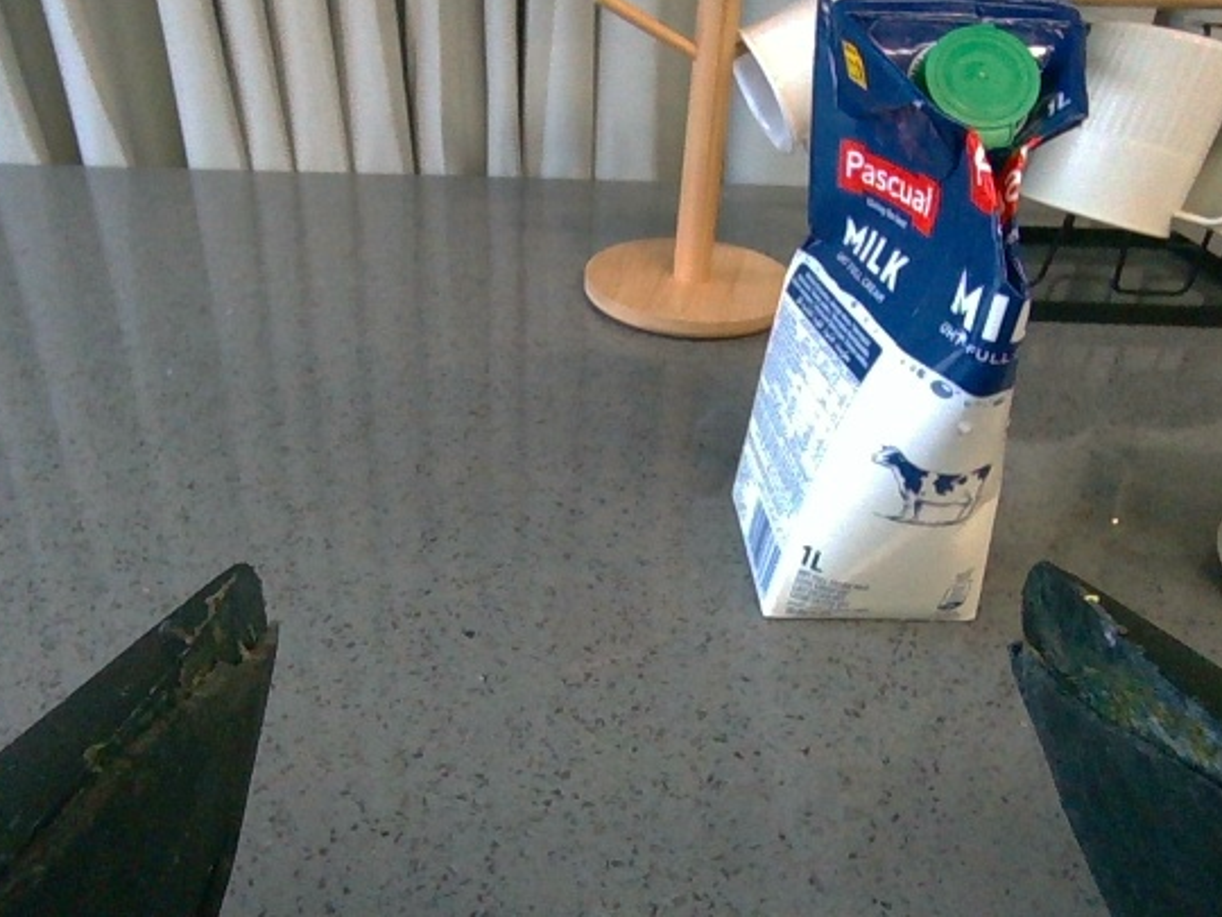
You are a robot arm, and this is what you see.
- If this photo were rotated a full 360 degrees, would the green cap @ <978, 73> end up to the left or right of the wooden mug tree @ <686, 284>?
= right
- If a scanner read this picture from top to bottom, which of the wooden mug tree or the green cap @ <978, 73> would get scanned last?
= the wooden mug tree
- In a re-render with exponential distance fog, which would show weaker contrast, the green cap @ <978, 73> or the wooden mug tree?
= the wooden mug tree
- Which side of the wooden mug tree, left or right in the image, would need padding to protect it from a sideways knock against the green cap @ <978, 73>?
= right
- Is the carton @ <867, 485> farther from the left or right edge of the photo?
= left
